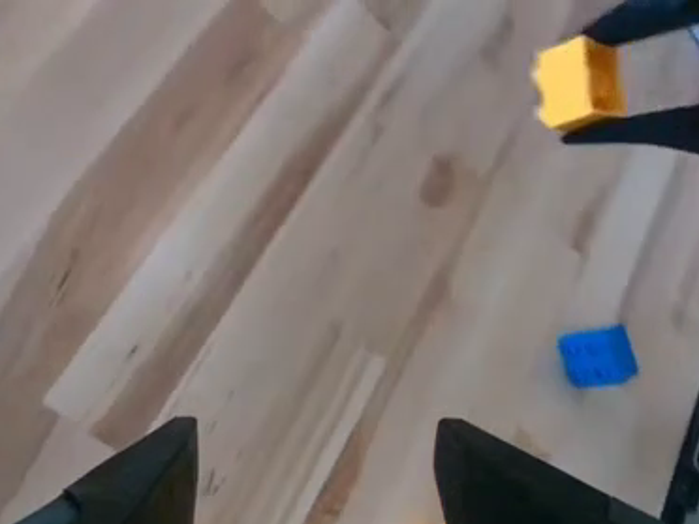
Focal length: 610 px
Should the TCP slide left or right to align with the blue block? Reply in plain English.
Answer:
Compared with the jaws, the blue block is off to the right.
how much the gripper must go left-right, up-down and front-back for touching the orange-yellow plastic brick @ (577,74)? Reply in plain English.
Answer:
To touch the orange-yellow plastic brick @ (577,74), the robot must shift its gripper 10.3 centimeters right, 7.3 centimeters up and 14.8 centimeters forward.
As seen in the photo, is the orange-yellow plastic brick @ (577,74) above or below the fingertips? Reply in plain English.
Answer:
In the photo, the orange-yellow plastic brick @ (577,74) is above the fingertips.
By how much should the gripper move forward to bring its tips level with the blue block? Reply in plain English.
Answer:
In the gripper's forward direction, the gap from the tips to the blue block measures 23.3 centimeters.
